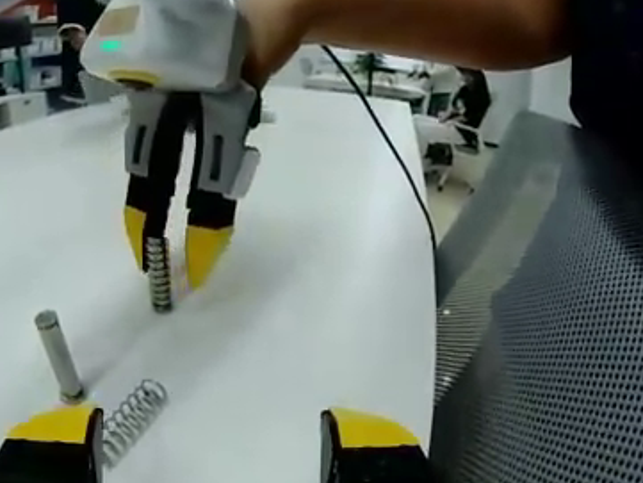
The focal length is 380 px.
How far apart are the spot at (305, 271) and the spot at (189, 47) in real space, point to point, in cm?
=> 21.0 cm
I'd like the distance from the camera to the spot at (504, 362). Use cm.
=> 21.2 cm
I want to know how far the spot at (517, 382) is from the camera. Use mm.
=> 187 mm
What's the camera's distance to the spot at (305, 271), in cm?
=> 31.9 cm
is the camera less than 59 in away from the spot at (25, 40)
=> No
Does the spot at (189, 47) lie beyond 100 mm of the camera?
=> Yes
